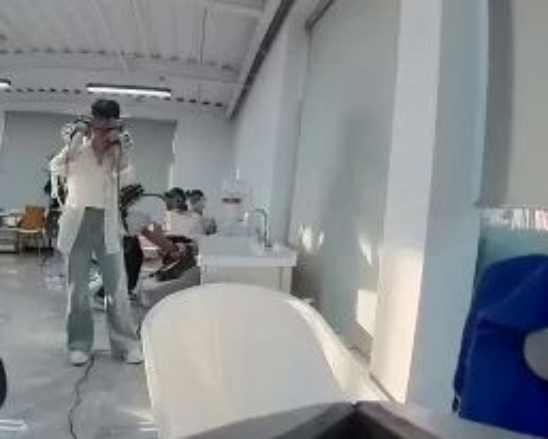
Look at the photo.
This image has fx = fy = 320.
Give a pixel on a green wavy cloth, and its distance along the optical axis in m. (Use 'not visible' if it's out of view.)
not visible
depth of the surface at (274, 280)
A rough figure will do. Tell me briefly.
The range from the camera to the surface at (274, 280) is 1.7 meters.
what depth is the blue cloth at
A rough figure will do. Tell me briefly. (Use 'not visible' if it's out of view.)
The blue cloth sits 0.1 meters from the camera.
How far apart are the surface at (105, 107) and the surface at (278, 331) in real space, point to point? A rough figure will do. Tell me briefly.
As the crow flies, the surface at (105, 107) to the surface at (278, 331) is 1.6 meters.
